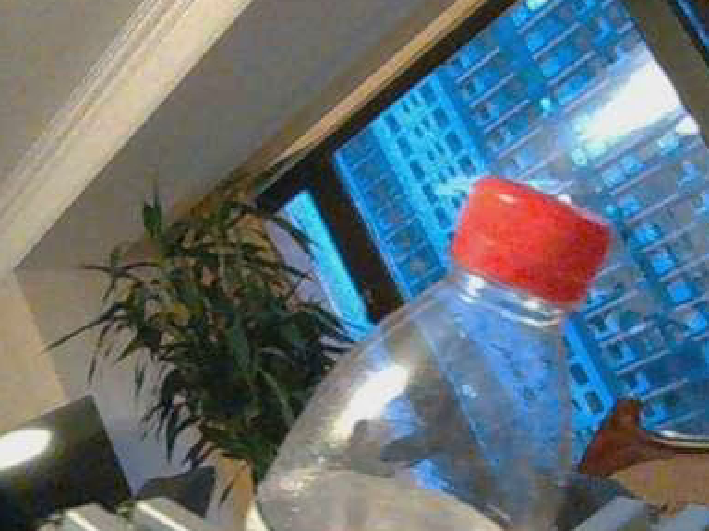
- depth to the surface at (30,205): 2.50 m
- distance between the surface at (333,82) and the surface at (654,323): 1.38 m
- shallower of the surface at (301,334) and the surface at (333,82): The surface at (301,334)
